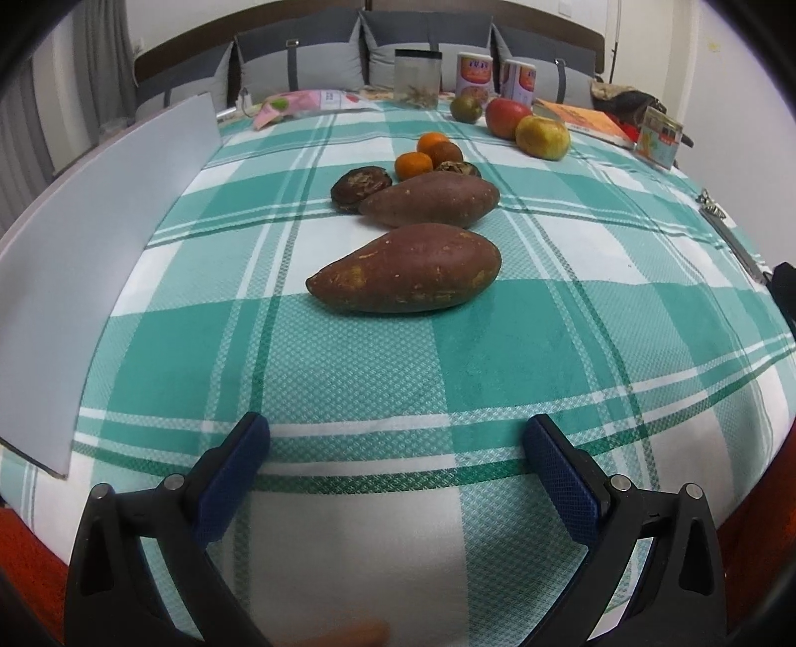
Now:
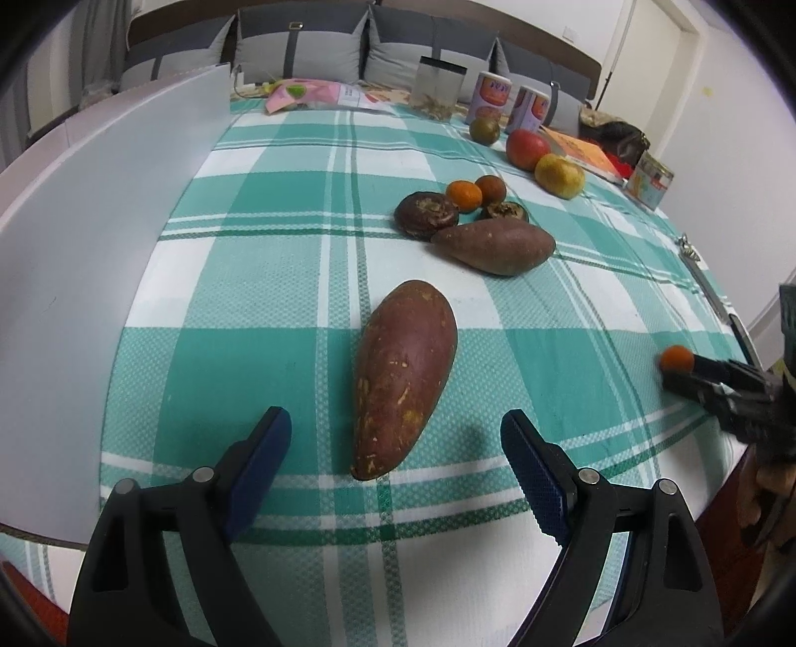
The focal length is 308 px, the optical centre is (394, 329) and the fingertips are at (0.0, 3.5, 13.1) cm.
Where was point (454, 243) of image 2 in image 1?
[376, 207]
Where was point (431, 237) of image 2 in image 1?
[358, 207]
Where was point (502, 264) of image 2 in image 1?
[425, 217]
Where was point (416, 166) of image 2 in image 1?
[379, 150]
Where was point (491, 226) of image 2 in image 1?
[412, 182]
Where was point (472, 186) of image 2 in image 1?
[418, 155]
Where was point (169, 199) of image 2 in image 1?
[156, 216]
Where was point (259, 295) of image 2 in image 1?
[201, 279]
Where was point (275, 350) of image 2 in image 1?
[200, 320]
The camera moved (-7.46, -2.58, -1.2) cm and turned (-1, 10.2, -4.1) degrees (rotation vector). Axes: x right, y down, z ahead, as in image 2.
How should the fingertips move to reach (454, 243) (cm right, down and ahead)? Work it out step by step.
Same point in image 1: (376, 207)
Lens distortion: small
With the camera's turn undone = (376, 207) rotated by (1, -10.2, 4.1) degrees = (329, 195)
Parallax in x = 329 - 454 = -125 px
Pixels from centre = 329 - 394 = -65 px
Depth = (focal length * move right - pixels from centre * move ahead) / parallax = (308 * (-7.46) - (-65) * (-1.2)) / (-125) = (-2297.68 - 78) / (-125) = -2375.68 / (-125) = 19.0 cm
Right of the camera: about 3.9 cm
Down from the camera: about -5.5 cm
Offset = (right, down, depth) - fingertips = (3.9, -5.5, 19.0) - (0.0, 3.5, 13.1) = (3.9, -9.0, 5.9) cm
Between the fingers? no
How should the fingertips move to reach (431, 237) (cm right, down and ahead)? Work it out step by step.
Same point in image 1: (358, 207)
Lens distortion: small
With the camera's turn undone = (358, 207) rotated by (1, -10.2, 4.1) degrees = (310, 192)
Parallax in x = 310 - 431 = -121 px
Pixels from centre = 310 - 394 = -84 px
Depth = (focal length * move right - pixels from centre * move ahead) / parallax = (308 * (-7.46) - (-84) * (-1.2)) / (-121) = (-2297.68 - 100.8) / (-121) = -2398.48 / (-121) = 19.8 cm
Right of the camera: about 2.5 cm
Down from the camera: about -6.2 cm
Offset = (right, down, depth) - fingertips = (2.5, -6.2, 19.8) - (0.0, 3.5, 13.1) = (2.5, -9.7, 6.7) cm
Between the fingers? no
